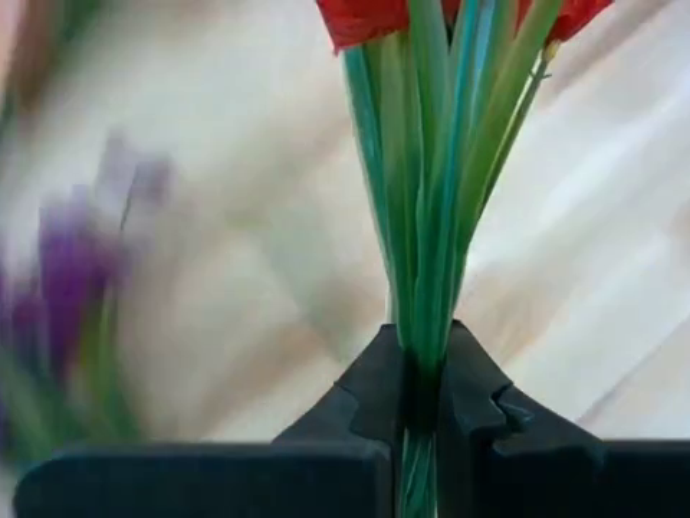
The z-distance from the camera to point (525, 187) is 246mm.
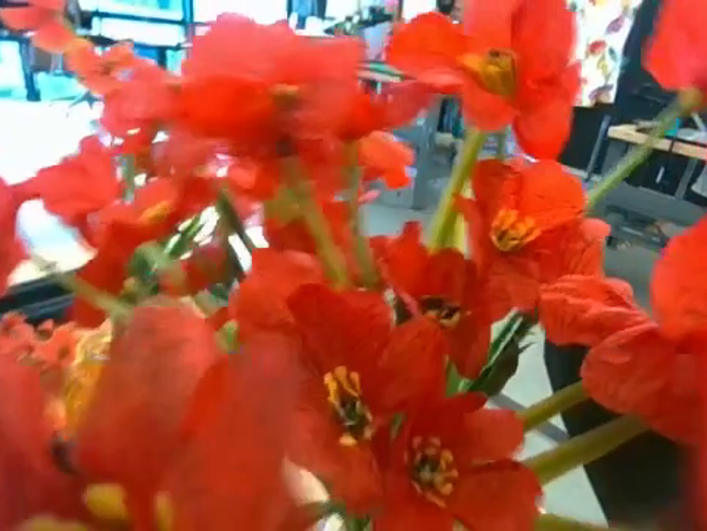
The z-distance from the camera to point (628, 230) is 2649mm.
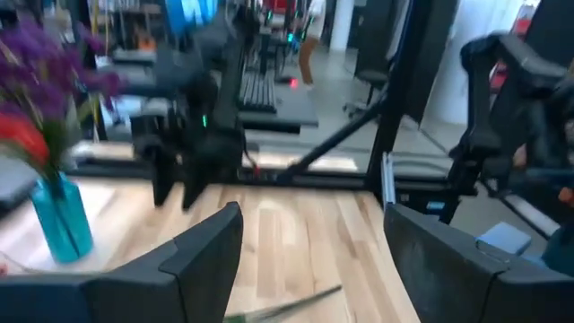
The z-distance from the camera to point (521, 264) is 63mm.
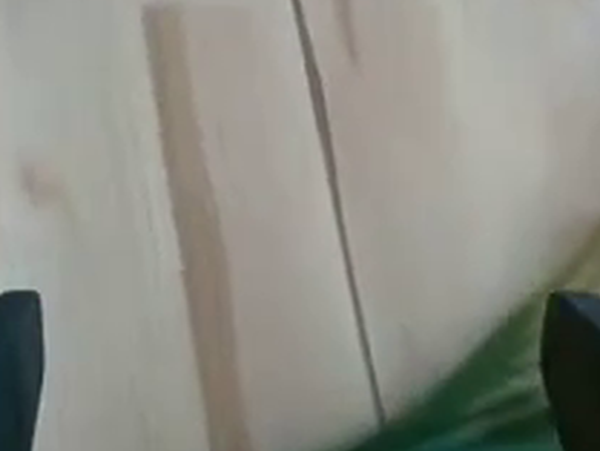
The z-distance from the camera to point (363, 389) is 246mm.
